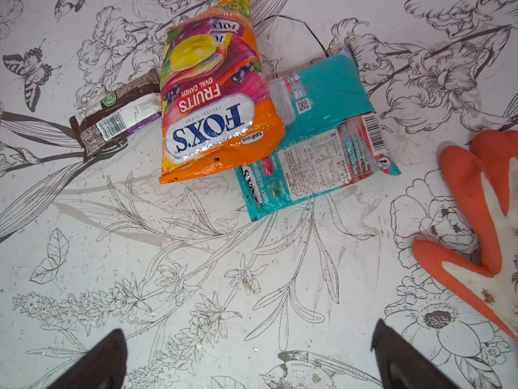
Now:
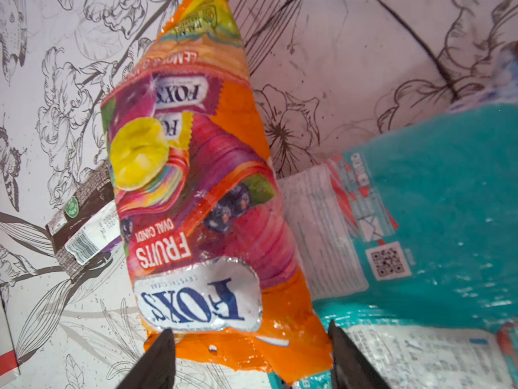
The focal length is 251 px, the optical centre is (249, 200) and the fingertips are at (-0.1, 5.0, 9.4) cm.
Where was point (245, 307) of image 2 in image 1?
[244, 117]
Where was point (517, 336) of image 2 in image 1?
[344, 128]
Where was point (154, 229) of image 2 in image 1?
[198, 86]
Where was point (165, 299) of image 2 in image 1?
[194, 128]
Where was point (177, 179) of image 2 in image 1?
[219, 59]
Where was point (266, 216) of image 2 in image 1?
[260, 76]
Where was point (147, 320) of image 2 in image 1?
[171, 154]
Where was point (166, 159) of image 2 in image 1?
[214, 51]
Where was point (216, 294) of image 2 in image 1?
[230, 114]
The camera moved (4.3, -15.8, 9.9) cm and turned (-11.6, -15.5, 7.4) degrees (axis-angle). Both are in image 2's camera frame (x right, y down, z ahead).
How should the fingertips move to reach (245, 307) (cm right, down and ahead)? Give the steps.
In image 1: (244, 117)
Lens distortion: small
Corrected for the turn = (244, 117) rotated by (11.6, 15.5, -7.4) degrees = (300, 49)
Disparity in y = 49 - 307 = -258 px
Pixels from centre = 49 - 200 = -151 px
Depth = (focal length * move down - pixels from centre * move ahead) / disparity = (251 * (-15.8) - (-151) * 9.9) / (-258) = (-3965.8 - (-1494.9)) / (-258) = -2470.9 / (-258) = 9.6 cm
Right of the camera ~ -0.2 cm
Down from the camera ~ 3.9 cm
From the fingertips = (right, down, depth) - fingertips = (-0.2, 3.9, 9.6) - (-0.1, 5.0, 9.4) = (-0.1, -1.1, 0.2) cm
Would closing now pinch that exact spot? maybe
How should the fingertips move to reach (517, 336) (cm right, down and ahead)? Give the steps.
In image 1: (344, 128)
Lens distortion: small
Corrected for the turn = (344, 128) rotated by (11.6, 15.5, -7.4) degrees = (431, 30)
Disparity in y = 30 - 336 = -306 px
Pixels from centre = 30 - 200 = -170 px
Depth = (focal length * move down - pixels from centre * move ahead) / disparity = (251 * (-15.8) - (-170) * 9.9) / (-306) = (-3965.8 - (-1683)) / (-306) = -2282.8 / (-306) = 7.5 cm
Right of the camera ~ 8.0 cm
Down from the camera ~ 3.8 cm
From the fingertips = (right, down, depth) - fingertips = (8.0, 3.8, 7.5) - (-0.1, 5.0, 9.4) = (8.1, -1.2, -1.9) cm
Would closing now pinch that exact spot? no
